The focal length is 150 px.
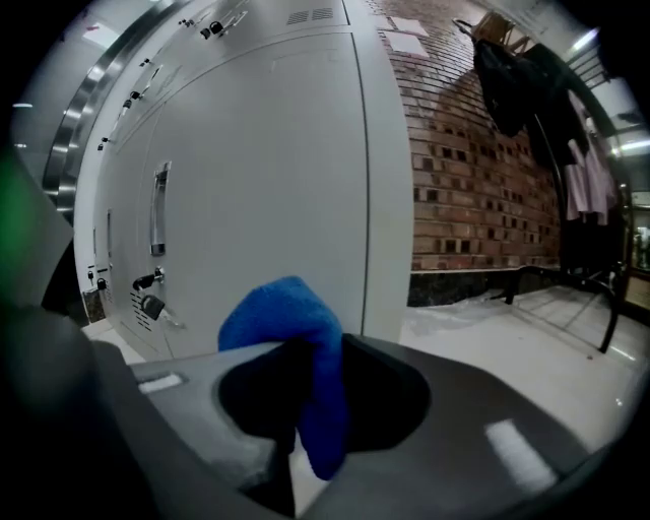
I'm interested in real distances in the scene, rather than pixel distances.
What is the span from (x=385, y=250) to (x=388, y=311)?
0.146 feet

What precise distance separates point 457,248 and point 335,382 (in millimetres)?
635

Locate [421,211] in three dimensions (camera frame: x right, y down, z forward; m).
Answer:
(0.338, -0.167, 0.476)

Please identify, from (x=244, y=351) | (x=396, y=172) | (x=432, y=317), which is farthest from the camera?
(x=432, y=317)

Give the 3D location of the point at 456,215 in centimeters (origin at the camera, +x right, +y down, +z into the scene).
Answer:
(48.7, -16.2, 46.0)

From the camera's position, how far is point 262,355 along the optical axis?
2.53 inches

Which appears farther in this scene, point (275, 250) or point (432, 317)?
point (432, 317)

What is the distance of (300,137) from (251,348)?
140 mm

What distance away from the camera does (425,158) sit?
0.447 m

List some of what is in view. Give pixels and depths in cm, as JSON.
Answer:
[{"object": "bunched blue terry cloth", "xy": [289, 320], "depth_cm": 8.6}, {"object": "grey metal cabinet doors", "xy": [275, 153], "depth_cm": 9.7}]

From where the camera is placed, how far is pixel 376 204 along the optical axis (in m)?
0.093

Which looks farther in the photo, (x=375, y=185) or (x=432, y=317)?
(x=432, y=317)

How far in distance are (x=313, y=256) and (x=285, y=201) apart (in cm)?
4.3

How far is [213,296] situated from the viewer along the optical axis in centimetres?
11.8

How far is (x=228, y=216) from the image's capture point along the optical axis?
0.108 meters

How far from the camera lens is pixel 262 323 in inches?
3.27

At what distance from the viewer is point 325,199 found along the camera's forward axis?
9.7cm

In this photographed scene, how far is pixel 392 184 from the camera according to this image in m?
0.090
